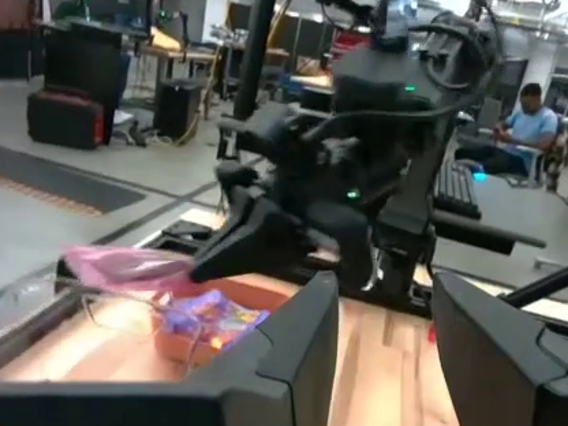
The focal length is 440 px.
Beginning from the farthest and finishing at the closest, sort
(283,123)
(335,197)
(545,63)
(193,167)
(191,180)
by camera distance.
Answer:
(545,63)
(193,167)
(191,180)
(335,197)
(283,123)

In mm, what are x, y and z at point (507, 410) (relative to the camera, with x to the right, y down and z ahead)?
(34, 31, 64)

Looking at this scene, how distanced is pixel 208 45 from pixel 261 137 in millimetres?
5238

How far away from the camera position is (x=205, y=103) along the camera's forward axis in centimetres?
499.9

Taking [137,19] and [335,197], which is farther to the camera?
[137,19]

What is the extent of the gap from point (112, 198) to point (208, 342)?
9.401ft

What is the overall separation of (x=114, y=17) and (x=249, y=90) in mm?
3835

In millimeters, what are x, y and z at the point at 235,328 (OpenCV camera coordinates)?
(-50, 124, 487)

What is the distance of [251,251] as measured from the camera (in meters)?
0.336

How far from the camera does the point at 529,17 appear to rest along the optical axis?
4312 millimetres

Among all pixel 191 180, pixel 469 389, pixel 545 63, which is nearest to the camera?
pixel 469 389

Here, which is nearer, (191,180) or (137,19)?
(191,180)

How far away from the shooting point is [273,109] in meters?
0.348

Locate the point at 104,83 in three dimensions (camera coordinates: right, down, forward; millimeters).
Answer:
(-1569, -1145, 4160)

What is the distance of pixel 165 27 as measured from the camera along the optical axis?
497.5cm

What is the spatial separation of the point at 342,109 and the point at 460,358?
281mm

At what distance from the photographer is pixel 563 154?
358.1 cm

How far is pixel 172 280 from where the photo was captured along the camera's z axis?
338 millimetres

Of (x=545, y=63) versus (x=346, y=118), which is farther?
(x=545, y=63)

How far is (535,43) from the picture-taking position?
14.325 ft

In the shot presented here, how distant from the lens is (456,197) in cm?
96.5

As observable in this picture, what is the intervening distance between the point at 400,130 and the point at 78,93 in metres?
4.359

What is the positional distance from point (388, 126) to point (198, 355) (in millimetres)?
314
